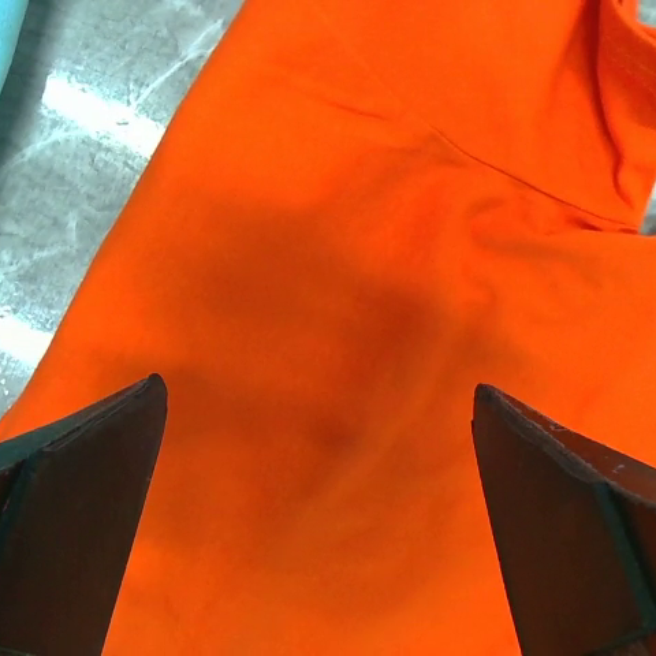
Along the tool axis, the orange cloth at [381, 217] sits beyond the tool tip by 8.4cm.
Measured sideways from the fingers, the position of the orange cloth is 2.2cm to the right.
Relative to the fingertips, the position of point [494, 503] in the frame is lower.
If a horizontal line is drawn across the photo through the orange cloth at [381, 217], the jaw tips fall below it.
